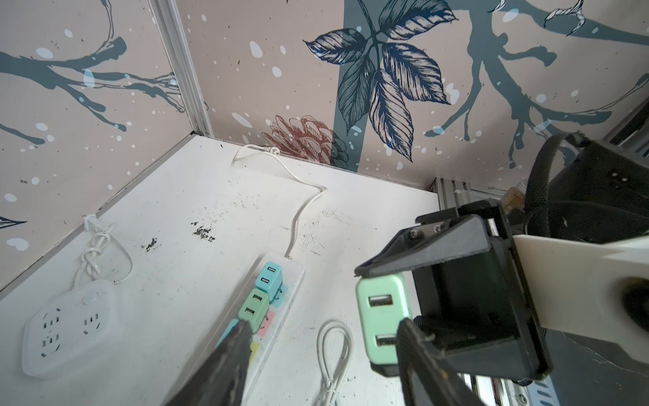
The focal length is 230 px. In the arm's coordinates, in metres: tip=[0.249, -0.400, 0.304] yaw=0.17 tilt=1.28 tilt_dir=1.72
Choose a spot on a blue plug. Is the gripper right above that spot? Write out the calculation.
Blue plug: at (269, 277)
Where the gripper would land: below the image
Offset right in the image ~ -0.063 m
Offset up in the image ~ 0.135 m
Image right, in the arm's axes = (cos(yaw), sin(yaw)) = (cos(0.17), sin(0.17)) = (0.986, 0.169)
Image up, in the arm's axes = (-sin(yaw), cos(yaw)) = (-0.169, 0.986)
Move = offset right * image right + offset up * image up = -0.063 * (0.986, 0.169) + 0.135 * (-0.169, 0.986) = (-0.085, 0.122) m
New position = tip + move = (0.249, -0.400) + (-0.085, 0.122) = (0.164, -0.278) m
Distance to move = sqrt((-0.085)**2 + 0.122**2) = 0.149 m
Lined up (within 0.02 m)? 0.149 >= 0.02, so no
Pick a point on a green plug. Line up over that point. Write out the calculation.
Green plug: at (254, 305)
Where the gripper would land: below the image
Offset right in the image ~ -0.078 m
Offset up in the image ~ 0.097 m
Image right, in the arm's axes = (cos(yaw), sin(yaw)) = (cos(0.17), sin(0.17)) = (0.986, 0.169)
Image up, in the arm's axes = (-sin(yaw), cos(yaw)) = (-0.169, 0.986)
Move = offset right * image right + offset up * image up = -0.078 * (0.986, 0.169) + 0.097 * (-0.169, 0.986) = (-0.093, 0.082) m
New position = tip + move = (0.249, -0.400) + (-0.093, 0.082) = (0.156, -0.318) m
Distance to move = sqrt((-0.093)**2 + 0.082**2) = 0.124 m
Lined up already (within 0.02 m)? 0.124 >= 0.02, so no
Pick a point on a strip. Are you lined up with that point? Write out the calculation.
Strip: at (294, 281)
Where the gripper would land: below the image
Offset right in the image ~ -0.029 m
Offset up in the image ~ 0.154 m
Image right, in the arm's axes = (cos(yaw), sin(yaw)) = (cos(0.17), sin(0.17)) = (0.986, 0.169)
Image up, in the arm's axes = (-sin(yaw), cos(yaw)) = (-0.169, 0.986)
Move = offset right * image right + offset up * image up = -0.029 * (0.986, 0.169) + 0.154 * (-0.169, 0.986) = (-0.055, 0.147) m
New position = tip + move = (0.249, -0.400) + (-0.055, 0.147) = (0.194, -0.253) m
Distance to move = sqrt((-0.055)**2 + 0.147**2) = 0.157 m
Lined up (within 0.02 m)? 0.157 >= 0.02, so no
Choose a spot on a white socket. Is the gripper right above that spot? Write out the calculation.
White socket: at (67, 334)
Where the gripper would land: below the image
Offset right in the image ~ -0.327 m
Offset up in the image ~ 0.075 m
Image right, in the arm's axes = (cos(yaw), sin(yaw)) = (cos(0.17), sin(0.17)) = (0.986, 0.169)
Image up, in the arm's axes = (-sin(yaw), cos(yaw)) = (-0.169, 0.986)
Move = offset right * image right + offset up * image up = -0.327 * (0.986, 0.169) + 0.075 * (-0.169, 0.986) = (-0.335, 0.019) m
New position = tip + move = (0.249, -0.400) + (-0.335, 0.019) = (-0.086, -0.381) m
Distance to move = sqrt((-0.335)**2 + 0.019**2) = 0.336 m
Lined up (within 0.02 m)? 0.336 >= 0.02, so no
